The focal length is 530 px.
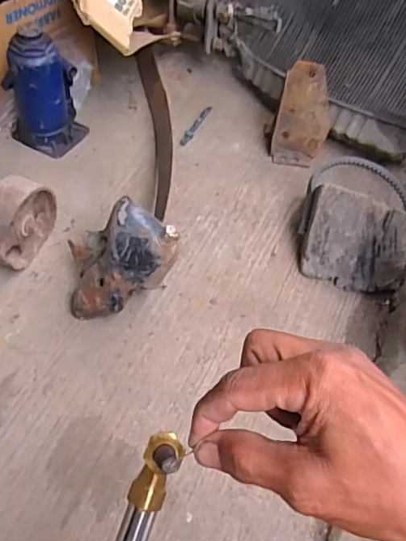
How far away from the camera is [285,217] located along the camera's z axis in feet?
3.31

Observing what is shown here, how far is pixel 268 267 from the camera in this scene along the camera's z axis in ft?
3.06

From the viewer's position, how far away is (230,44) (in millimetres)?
1283

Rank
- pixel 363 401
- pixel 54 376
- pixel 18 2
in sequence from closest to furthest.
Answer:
pixel 363 401, pixel 54 376, pixel 18 2

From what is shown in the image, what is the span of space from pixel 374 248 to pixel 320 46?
1.688 ft

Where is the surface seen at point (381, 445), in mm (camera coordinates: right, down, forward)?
(77, 76, 224)

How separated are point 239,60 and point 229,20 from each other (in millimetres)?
93

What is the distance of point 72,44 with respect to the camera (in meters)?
1.10

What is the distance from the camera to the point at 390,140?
1.06 m

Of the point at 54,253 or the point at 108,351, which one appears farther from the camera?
the point at 54,253

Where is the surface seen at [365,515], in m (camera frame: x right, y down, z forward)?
(0.070, 0.105, 0.223)

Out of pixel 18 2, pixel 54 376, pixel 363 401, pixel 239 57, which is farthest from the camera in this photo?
pixel 239 57

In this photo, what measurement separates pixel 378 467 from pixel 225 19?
1205mm

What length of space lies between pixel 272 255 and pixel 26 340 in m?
0.44

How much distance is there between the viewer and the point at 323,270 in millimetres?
914

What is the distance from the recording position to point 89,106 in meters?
1.19

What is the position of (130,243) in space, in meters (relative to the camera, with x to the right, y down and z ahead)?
(-0.105, -0.039, 0.766)

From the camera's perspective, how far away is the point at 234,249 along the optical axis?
3.129ft

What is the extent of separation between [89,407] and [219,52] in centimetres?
98.1

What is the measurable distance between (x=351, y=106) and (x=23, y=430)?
0.88 m

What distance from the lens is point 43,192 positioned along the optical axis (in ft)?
2.91

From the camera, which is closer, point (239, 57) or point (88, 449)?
point (88, 449)

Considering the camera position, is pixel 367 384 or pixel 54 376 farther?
pixel 54 376
